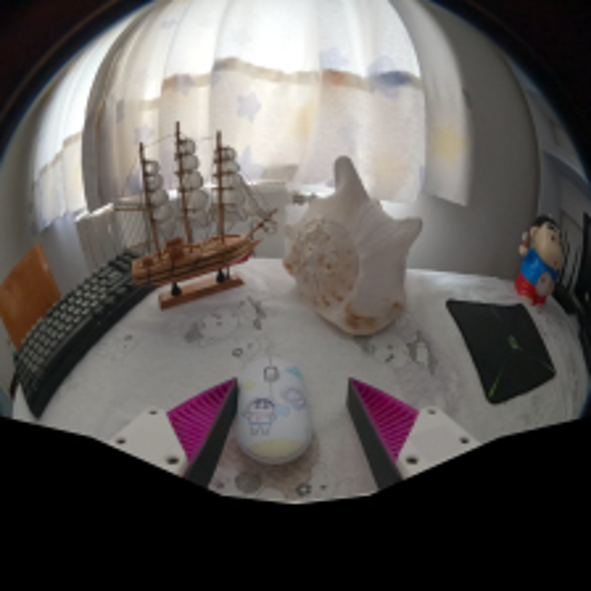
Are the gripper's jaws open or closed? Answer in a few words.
Open
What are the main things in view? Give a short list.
Model ship, seashell, computer mouse, keyboard, cartoon figurine, black mat, curtains
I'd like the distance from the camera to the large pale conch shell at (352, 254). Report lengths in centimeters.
Measured from the camera, the large pale conch shell at (352, 254) is 24.8 cm away.
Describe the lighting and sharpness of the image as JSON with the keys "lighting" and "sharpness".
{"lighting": "daylight from a curtained window behind the table", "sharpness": "slightly soft, low resolution"}
